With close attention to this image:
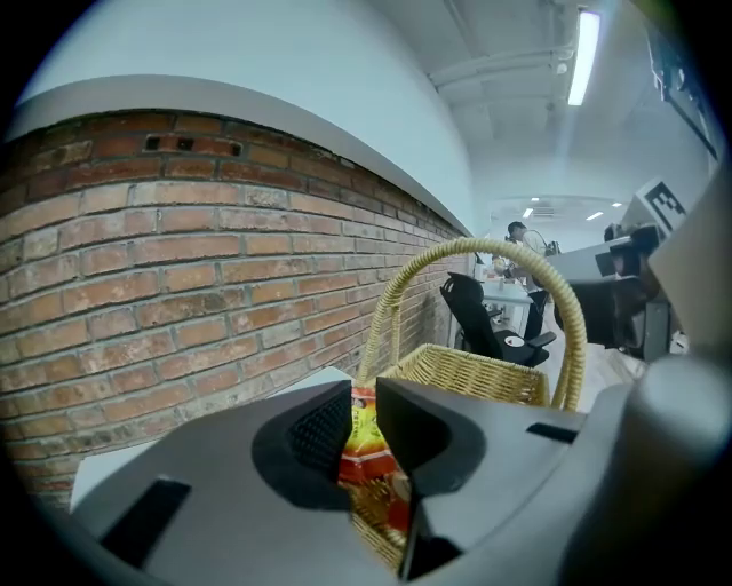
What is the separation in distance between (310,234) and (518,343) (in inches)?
61.74

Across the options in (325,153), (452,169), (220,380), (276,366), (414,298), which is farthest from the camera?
(452,169)

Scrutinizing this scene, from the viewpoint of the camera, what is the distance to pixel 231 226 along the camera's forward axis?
309 millimetres

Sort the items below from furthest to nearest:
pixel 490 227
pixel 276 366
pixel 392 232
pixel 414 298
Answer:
pixel 490 227
pixel 414 298
pixel 392 232
pixel 276 366

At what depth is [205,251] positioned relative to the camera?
276 millimetres

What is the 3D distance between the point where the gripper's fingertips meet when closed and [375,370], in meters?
0.71

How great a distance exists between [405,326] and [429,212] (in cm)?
81.3

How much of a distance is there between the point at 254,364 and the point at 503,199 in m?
3.49

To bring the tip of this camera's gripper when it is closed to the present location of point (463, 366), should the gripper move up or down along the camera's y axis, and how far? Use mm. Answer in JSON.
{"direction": "down", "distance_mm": 35}

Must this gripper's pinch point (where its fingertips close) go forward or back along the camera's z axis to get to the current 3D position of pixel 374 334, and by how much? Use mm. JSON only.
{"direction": "forward", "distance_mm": 33}

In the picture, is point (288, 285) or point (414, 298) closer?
point (288, 285)

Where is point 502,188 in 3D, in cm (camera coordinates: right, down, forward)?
(220.6, -169.7, 205.2)

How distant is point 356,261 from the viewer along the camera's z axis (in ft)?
2.01

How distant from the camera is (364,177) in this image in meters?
0.60

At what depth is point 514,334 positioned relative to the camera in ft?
3.91

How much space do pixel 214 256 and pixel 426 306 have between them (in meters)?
1.16

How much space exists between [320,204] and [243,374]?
511mm

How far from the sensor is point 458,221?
1341 mm

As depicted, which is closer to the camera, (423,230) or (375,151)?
(375,151)

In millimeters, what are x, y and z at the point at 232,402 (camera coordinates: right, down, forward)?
(-321, 264, 322)

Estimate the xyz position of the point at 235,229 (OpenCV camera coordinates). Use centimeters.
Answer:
(-28.3, -14.4, 31.6)

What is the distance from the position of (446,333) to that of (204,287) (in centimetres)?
194.2

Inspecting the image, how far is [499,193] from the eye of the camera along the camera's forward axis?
6.924ft

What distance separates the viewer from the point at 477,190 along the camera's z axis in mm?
2258

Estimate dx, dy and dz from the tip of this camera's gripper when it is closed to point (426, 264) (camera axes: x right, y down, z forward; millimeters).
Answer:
(35, -74, 4)

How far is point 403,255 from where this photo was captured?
861mm

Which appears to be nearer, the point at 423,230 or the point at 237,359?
the point at 237,359
